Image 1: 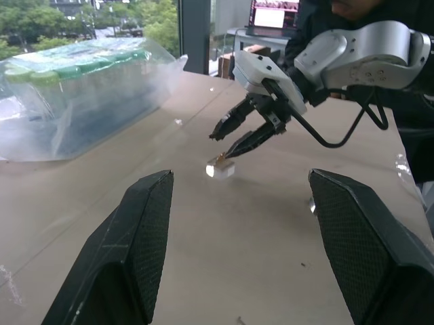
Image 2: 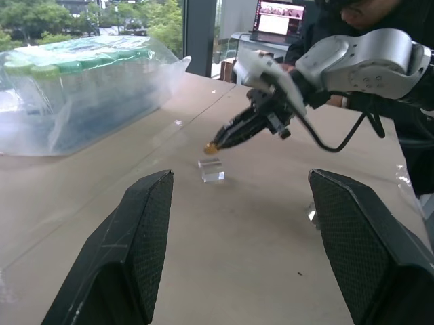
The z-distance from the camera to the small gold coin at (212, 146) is 36.3 cm.
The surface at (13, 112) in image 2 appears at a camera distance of 34.1 cm.
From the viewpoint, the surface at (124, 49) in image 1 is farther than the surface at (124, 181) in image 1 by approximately 12.2 cm.
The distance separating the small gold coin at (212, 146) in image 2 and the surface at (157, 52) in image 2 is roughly 25.7 cm.
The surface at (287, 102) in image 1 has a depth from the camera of 27.5 cm.
